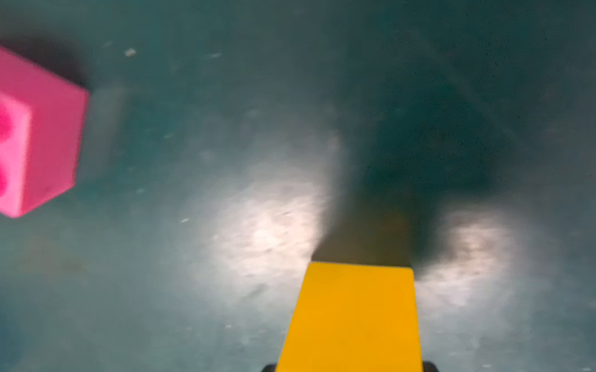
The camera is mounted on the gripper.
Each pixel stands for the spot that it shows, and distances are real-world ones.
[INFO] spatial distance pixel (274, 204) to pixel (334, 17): 2.0 inches
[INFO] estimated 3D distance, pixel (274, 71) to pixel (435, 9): 1.7 inches
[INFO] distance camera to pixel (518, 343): 4.4 inches
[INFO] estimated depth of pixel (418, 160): 3.9 inches
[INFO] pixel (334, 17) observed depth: 3.6 inches
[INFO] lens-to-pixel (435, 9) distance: 3.3 inches
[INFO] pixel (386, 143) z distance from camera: 3.9 inches
